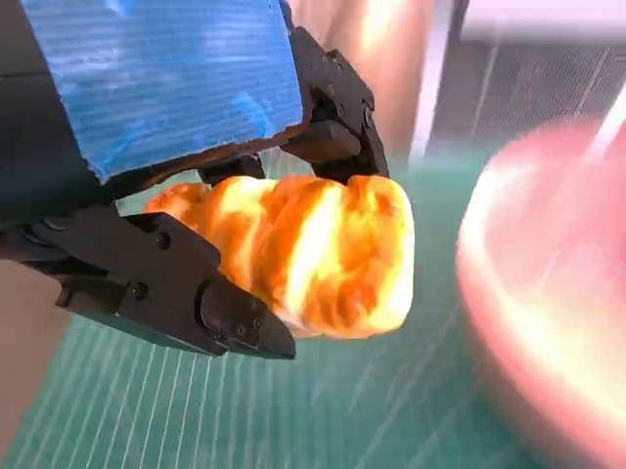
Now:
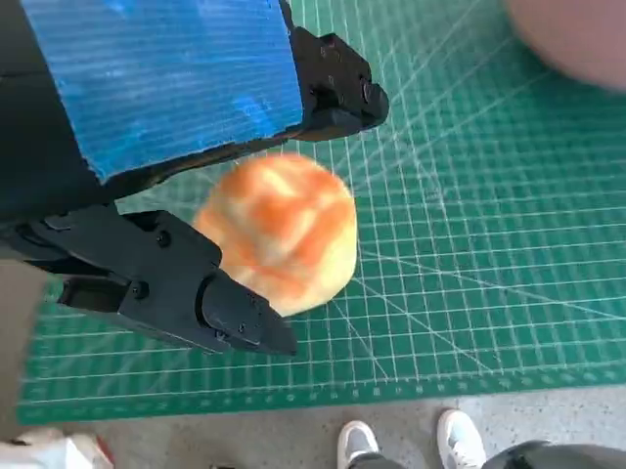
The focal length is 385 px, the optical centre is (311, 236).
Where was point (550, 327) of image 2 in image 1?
out of view
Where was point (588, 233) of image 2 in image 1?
out of view
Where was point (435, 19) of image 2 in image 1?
[404, 338]
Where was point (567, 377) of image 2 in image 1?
out of view
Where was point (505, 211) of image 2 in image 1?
out of view
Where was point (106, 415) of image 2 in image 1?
out of view
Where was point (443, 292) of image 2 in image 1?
out of view
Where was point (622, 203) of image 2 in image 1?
out of view
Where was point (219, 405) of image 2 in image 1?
out of view
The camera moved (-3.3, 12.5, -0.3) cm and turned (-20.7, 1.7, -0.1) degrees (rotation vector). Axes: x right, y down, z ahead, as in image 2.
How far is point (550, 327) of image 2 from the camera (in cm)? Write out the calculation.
In image 1: out of view, so can't triangulate
Depth ~ 18.1 cm
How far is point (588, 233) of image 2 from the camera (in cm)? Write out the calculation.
In image 1: out of view, so can't triangulate
Depth ~ 20.0 cm
